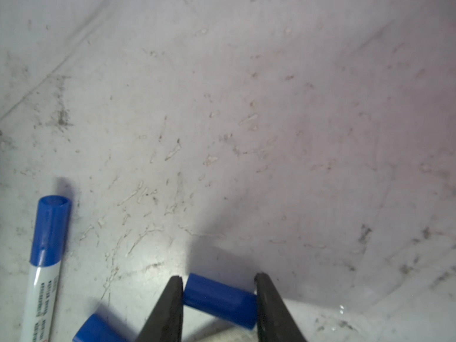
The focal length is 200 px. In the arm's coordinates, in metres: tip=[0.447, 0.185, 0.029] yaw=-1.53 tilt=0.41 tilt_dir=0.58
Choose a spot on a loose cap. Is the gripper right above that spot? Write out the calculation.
Loose cap: at (220, 300)
Spot straight below the gripper: (215, 285)
Gap right in the image ~ 0.003 m
Gap up in the image ~ -0.003 m
Image right, in the arm's axes = (cos(yaw), sin(yaw)) = (cos(-1.53), sin(-1.53)) = (0.041, -0.999)
Image up, in the arm's axes = (-sin(yaw), cos(yaw)) = (0.999, 0.041)
Move = gap right * image right + gap up * image up = 0.003 * (0.041, -0.999) + (-0.003) * (0.999, 0.041) = (-0.003, -0.003) m
Goal = tip + move = (0.447, 0.185) + (-0.003, -0.003) = (0.444, 0.182) m
Length of the move = sqrt((-0.003)**2 + (-0.003)**2) = 0.004 m
Lined up (within 0.02 m)? 0.004 < 0.02, so yes
